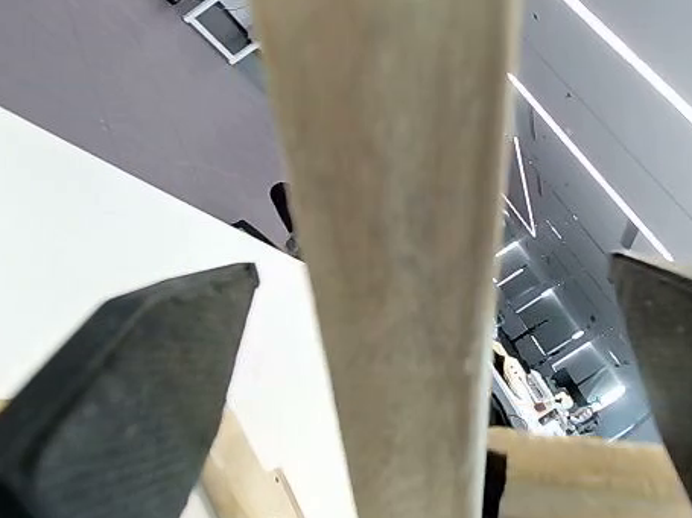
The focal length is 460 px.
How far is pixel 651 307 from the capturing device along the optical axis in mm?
74

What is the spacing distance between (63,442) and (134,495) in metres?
0.015

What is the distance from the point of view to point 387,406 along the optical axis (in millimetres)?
76

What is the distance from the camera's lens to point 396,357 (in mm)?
75

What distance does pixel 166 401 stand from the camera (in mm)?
66

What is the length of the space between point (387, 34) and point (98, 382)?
5.0cm

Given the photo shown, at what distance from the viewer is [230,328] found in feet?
0.283

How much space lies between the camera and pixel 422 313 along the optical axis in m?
0.074

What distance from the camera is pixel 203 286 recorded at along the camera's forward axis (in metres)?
0.078

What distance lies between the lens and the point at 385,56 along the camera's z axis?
0.052 m

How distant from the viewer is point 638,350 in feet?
0.260

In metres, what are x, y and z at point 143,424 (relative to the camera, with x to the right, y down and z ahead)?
(-0.025, 0.021, 0.061)

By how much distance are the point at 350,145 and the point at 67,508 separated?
0.154 ft

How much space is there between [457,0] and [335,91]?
0.017 meters

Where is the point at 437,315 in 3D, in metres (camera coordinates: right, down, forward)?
(0.015, 0.009, 0.074)

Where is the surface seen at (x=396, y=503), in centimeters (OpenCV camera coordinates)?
(1.1, 5.1, 9.5)
